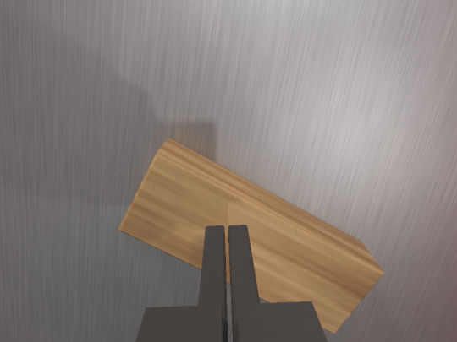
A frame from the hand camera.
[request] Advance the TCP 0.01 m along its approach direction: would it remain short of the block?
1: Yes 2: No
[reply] 1
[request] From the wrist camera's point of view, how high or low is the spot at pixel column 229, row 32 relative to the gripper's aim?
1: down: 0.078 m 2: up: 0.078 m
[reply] 2
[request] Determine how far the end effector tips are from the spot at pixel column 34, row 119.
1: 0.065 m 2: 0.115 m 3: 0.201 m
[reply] 2
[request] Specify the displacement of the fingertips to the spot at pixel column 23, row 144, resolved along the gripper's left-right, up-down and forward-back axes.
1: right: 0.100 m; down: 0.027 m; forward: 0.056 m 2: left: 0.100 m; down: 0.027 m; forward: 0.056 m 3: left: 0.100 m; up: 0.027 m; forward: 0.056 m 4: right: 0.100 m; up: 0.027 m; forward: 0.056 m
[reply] 3
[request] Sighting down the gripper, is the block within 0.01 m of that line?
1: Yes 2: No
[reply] 2
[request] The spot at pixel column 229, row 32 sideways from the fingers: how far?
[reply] Right: 0.002 m
